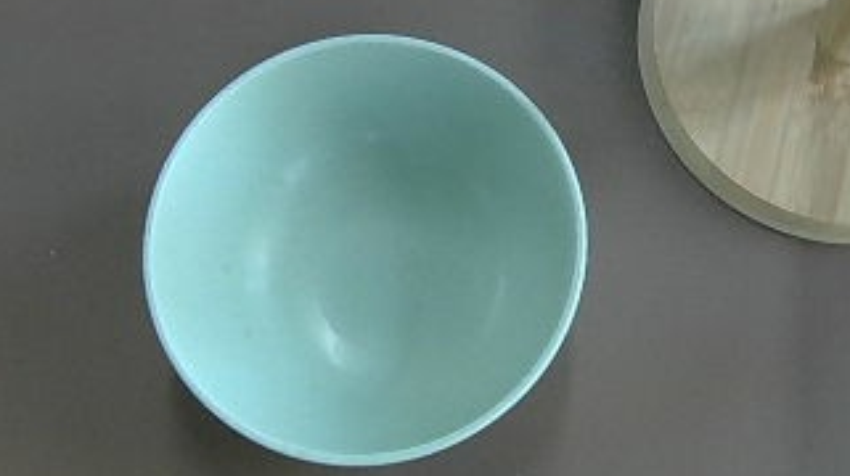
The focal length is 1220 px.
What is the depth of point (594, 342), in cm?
42.3
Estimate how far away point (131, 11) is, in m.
0.449
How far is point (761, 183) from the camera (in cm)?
42.3
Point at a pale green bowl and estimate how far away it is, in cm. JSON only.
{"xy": [364, 228], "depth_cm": 41.8}
